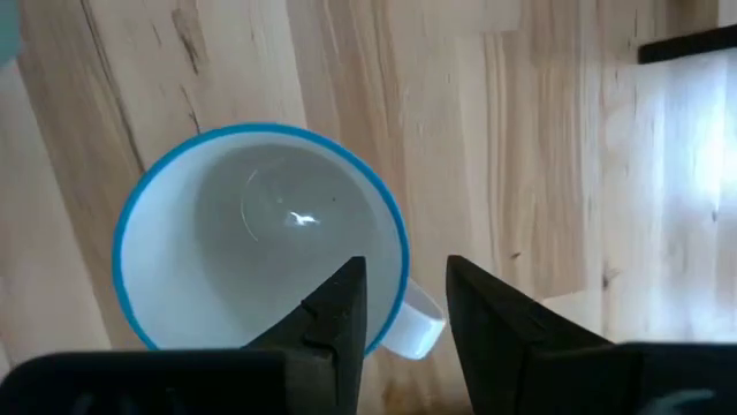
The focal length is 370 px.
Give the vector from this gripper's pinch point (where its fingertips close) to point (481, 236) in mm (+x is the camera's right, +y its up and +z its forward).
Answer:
(56, 1, 125)

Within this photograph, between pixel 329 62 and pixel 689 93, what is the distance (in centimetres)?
22.8

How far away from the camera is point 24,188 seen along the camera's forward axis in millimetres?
191

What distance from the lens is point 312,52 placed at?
20.0cm

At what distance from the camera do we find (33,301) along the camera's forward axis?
20.2 cm

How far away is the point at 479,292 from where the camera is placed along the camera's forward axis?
0.08 meters

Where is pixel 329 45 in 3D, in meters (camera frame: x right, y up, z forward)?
(-0.025, 0.088, 0.200)

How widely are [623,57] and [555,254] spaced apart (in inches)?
5.05

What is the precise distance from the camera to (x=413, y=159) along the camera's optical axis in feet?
0.72

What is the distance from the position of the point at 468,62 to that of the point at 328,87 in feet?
0.27

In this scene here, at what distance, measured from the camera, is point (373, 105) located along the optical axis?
0.21 meters

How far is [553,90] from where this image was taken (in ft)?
0.73

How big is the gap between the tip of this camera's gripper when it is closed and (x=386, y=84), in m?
0.13

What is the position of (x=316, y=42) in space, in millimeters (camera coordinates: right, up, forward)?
(-32, 89, 199)

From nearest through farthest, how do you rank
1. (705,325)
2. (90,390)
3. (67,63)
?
(90,390) → (67,63) → (705,325)

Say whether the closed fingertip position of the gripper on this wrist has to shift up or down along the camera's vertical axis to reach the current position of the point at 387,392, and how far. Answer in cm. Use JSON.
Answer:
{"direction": "down", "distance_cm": 10.2}

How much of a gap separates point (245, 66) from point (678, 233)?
299mm

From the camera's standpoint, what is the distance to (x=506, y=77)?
217mm

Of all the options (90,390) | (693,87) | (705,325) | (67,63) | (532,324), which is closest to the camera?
(90,390)

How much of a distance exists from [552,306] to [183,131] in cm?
25.2

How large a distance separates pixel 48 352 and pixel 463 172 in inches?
10.20

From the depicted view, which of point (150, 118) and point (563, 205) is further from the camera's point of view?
point (563, 205)

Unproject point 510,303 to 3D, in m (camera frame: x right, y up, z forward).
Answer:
(0.027, -0.019, 0.074)

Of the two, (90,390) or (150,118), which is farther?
(150,118)

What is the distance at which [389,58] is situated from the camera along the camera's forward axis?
0.676 feet

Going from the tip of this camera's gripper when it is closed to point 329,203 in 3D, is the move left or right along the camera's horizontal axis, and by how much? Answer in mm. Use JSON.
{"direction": "left", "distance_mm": 36}

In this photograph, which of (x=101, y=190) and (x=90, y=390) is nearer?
(x=90, y=390)
